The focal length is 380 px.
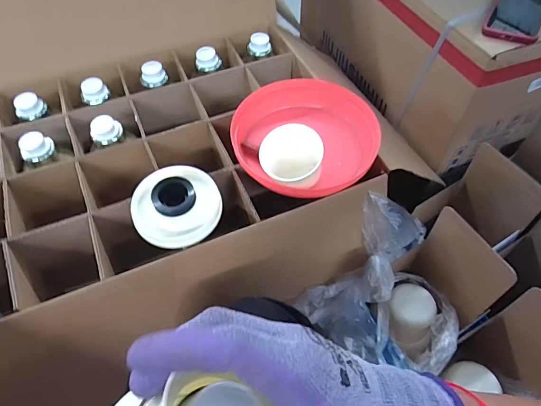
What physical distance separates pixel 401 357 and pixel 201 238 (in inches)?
14.00

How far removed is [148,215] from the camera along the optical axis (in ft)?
1.78

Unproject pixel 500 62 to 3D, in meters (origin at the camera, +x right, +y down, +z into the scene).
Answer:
(0.355, -0.216, 0.587)

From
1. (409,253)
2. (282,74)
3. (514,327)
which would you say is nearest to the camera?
(514,327)

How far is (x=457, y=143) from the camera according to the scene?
2.431ft

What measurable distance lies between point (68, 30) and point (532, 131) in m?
0.92

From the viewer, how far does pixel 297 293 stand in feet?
2.12

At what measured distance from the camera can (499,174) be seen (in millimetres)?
636

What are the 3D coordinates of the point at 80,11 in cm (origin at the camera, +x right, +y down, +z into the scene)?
(-36.7, -37.0, 73.5)

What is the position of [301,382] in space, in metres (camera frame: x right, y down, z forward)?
(0.015, 0.084, 0.179)

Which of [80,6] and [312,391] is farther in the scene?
[80,6]

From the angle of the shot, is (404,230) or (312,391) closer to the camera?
(312,391)

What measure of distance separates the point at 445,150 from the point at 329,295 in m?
0.37

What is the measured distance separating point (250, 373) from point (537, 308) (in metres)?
0.48

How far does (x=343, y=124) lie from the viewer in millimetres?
646

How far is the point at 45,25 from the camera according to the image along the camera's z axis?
2.405 ft

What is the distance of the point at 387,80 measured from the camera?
865 mm

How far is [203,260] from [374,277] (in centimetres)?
26.5

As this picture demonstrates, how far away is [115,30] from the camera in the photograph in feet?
2.50

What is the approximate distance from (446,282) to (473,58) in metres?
0.37

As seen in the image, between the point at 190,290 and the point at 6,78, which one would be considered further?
the point at 6,78

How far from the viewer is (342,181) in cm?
59.6

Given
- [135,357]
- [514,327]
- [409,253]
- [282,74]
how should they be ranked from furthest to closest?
[282,74]
[409,253]
[514,327]
[135,357]
